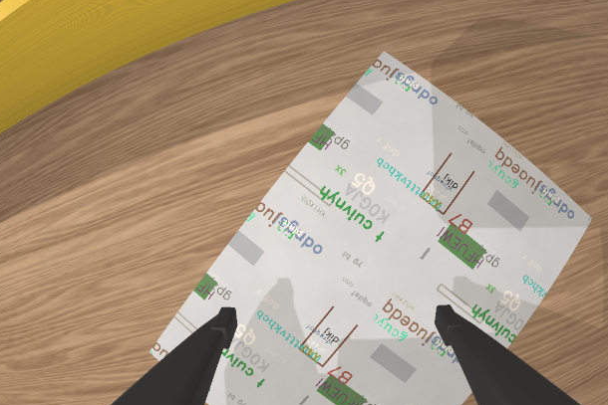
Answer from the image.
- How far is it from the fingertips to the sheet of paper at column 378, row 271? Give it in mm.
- 120 mm
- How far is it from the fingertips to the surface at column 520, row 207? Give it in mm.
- 184 mm
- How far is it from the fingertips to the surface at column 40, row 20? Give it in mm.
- 272 mm
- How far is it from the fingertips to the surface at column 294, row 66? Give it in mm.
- 205 mm
